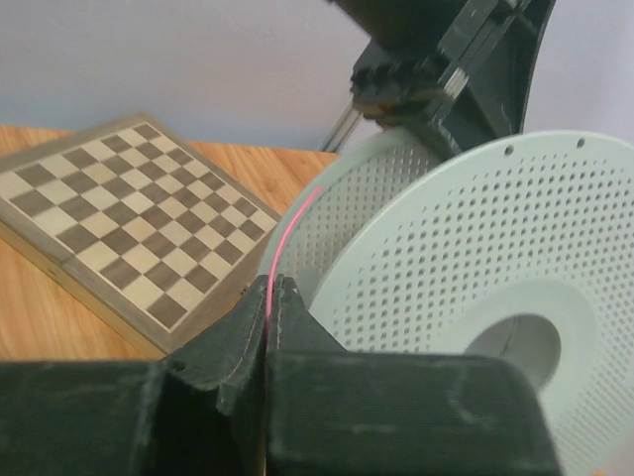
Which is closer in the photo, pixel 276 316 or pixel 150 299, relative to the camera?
pixel 276 316

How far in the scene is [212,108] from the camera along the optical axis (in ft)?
2.279

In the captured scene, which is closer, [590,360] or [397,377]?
[397,377]

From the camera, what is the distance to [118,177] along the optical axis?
0.497 m

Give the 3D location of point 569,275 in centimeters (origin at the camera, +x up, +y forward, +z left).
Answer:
(-1.4, 17.1, -9.7)

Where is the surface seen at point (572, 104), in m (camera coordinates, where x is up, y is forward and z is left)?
(0.197, 0.650, -0.376)

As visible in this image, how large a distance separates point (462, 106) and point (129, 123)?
51.9 cm

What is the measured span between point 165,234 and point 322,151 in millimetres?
541

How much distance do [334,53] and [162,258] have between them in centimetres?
50.5

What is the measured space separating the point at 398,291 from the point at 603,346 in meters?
0.111

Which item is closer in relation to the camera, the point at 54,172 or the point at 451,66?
the point at 451,66

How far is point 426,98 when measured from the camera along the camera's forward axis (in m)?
0.169

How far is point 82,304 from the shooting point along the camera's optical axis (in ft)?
1.293

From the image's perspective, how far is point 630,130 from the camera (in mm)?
607

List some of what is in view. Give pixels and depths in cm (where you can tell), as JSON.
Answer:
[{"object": "spool", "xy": [506, 269], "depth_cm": 15.9}, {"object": "pink cable", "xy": [285, 234]}]

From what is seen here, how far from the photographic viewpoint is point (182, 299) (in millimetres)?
430

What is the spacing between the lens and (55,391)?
3.1cm

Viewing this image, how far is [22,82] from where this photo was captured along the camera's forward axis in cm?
49.9
